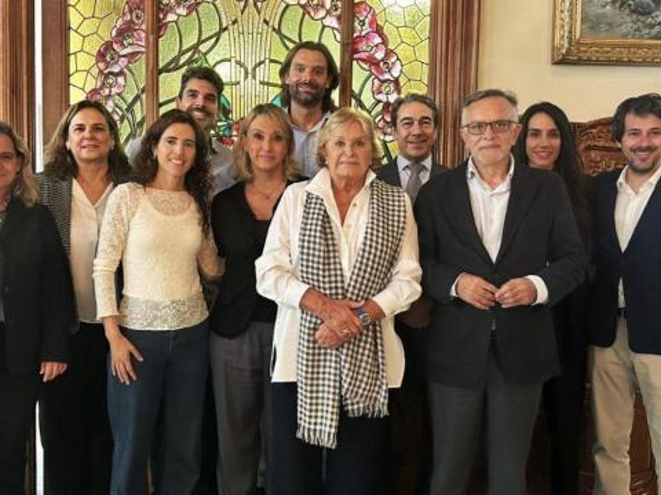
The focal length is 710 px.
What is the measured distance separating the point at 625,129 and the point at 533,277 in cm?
80

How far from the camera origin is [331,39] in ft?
10.6

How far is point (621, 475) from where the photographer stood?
2586 mm

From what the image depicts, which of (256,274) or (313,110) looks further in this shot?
(313,110)

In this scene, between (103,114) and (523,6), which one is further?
(523,6)

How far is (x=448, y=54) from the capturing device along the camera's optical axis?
3.11 metres

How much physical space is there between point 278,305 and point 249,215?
34 cm

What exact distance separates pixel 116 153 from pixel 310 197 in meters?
0.83

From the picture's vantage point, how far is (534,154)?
268 cm

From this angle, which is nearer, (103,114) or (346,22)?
(103,114)

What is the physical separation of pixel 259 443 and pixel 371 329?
67cm

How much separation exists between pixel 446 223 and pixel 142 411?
3.76 ft

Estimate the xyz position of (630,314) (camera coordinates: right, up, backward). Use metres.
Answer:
(1.03, -0.23, -2.48)

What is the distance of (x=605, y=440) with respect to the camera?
2.59 m

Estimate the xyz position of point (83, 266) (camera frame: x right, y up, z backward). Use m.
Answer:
(-0.87, -0.07, -2.46)

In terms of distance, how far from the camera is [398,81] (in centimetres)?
324

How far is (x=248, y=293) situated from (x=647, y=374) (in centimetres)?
141

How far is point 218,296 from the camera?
7.91ft

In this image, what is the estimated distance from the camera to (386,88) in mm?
3237

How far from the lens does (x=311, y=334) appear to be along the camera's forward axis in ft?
7.06

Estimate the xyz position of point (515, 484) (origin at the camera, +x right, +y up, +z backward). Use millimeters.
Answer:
(574, -737, -2219)
